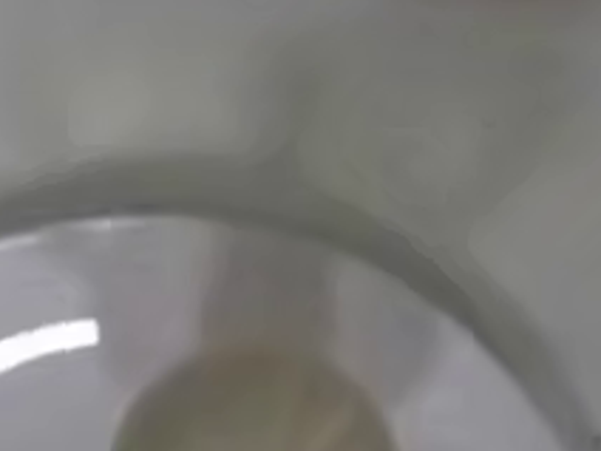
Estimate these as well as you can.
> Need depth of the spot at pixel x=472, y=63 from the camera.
The camera is 34.3cm from the spot at pixel x=472, y=63.
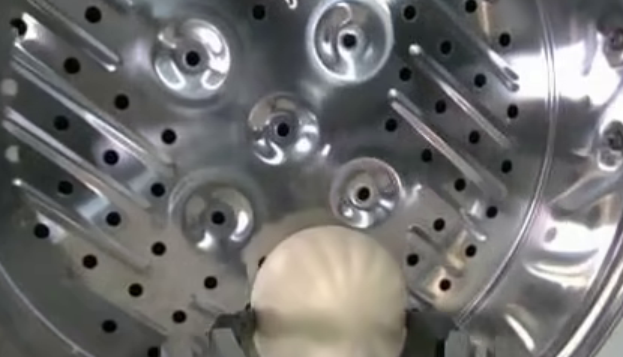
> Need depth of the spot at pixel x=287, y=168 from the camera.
The camera is 23.7cm from the spot at pixel x=287, y=168.
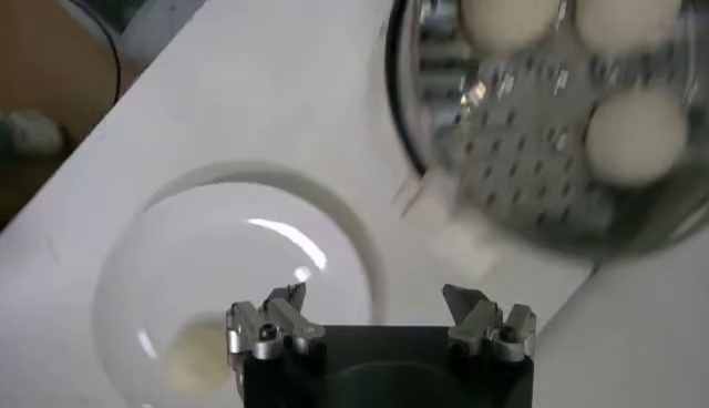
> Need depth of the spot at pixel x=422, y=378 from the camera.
The camera is 13.3cm from the spot at pixel x=422, y=378.
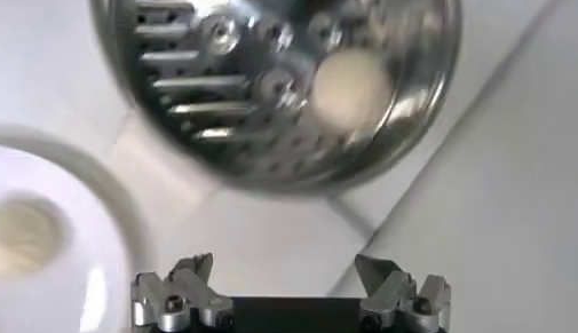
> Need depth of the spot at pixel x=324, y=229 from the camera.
The camera is 52.8cm from the spot at pixel x=324, y=229.
